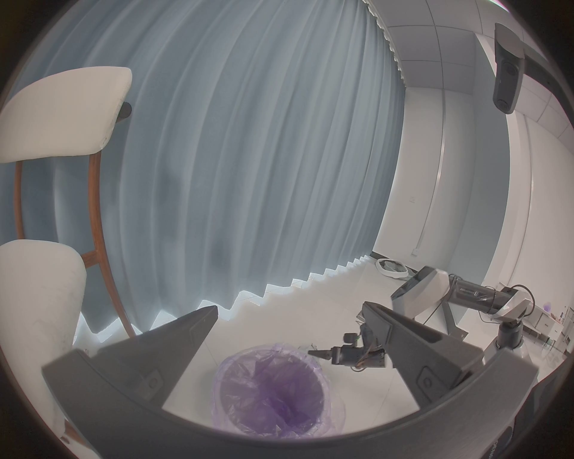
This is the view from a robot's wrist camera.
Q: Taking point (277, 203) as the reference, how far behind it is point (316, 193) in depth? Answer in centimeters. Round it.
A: About 12 centimeters
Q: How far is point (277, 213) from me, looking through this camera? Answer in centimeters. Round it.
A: About 68 centimeters
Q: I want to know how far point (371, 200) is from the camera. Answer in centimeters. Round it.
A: About 137 centimeters
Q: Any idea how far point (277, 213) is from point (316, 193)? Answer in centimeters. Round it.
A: About 25 centimeters
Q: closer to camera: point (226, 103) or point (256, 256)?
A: Point (226, 103)
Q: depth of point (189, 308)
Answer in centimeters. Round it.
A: About 51 centimeters
